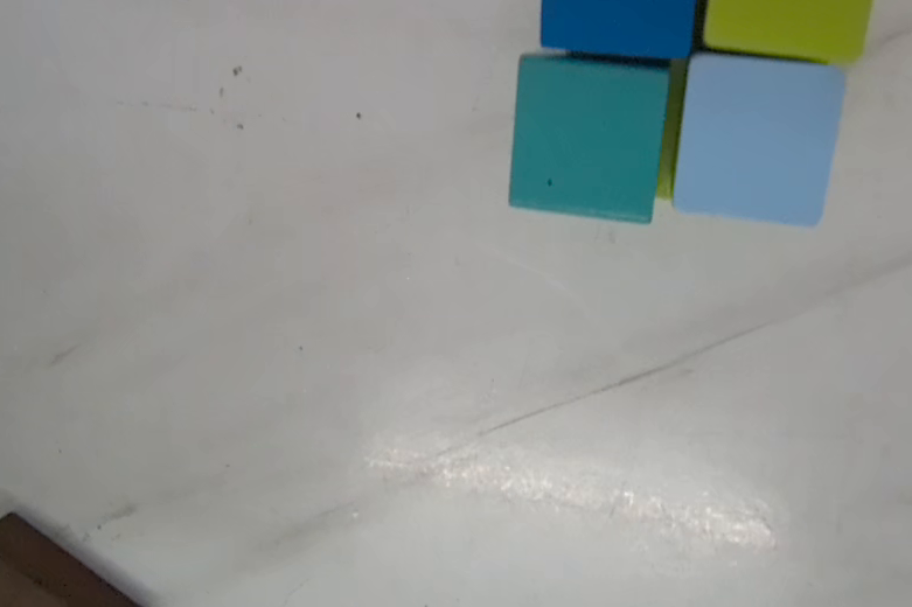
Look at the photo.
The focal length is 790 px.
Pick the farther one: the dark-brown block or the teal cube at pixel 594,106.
The farther one is the dark-brown block.
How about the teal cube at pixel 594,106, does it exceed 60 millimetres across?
no
